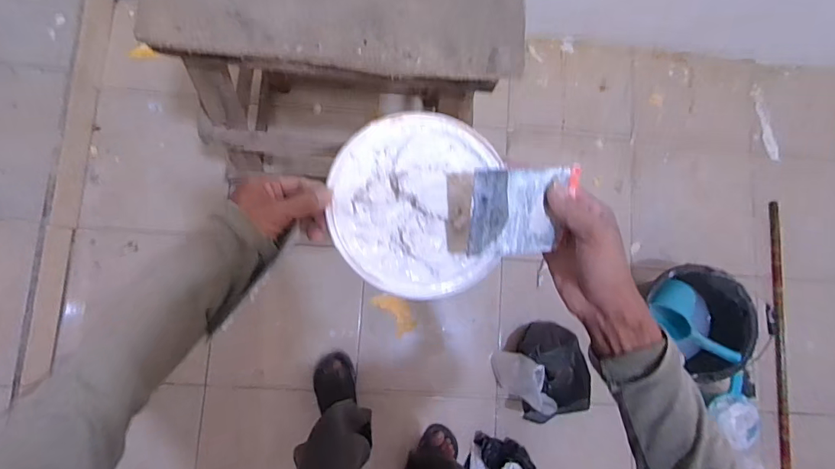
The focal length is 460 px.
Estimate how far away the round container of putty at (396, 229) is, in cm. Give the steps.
Edges: (414, 112), (414, 300)
Physical size ≈ 17.8 cm
Size in pixels = 300 − 112 = 188 px
Distance from the camera = focal length × physical size ÷ size in pixels = 460 × 17.8 ÷ 188 = 43.6 cm
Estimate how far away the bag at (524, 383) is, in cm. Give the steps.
Edges: (490, 363), (556, 403)
Physical size ≈ 19.9 cm
Size in pixels = √((556 − 490)² + (403 − 363)²) = 77 px
Distance from the camera = focal length × physical size ÷ size in pixels = 460 × 19.9 ÷ 77 = 118.9 cm
